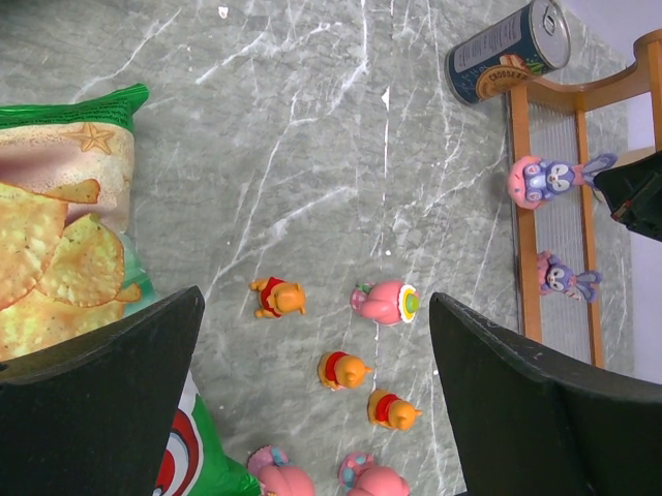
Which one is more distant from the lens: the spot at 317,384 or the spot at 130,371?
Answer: spot at 317,384
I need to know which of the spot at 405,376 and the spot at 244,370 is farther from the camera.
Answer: spot at 405,376
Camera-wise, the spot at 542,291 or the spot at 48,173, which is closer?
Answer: spot at 48,173
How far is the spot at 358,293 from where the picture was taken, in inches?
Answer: 14.7
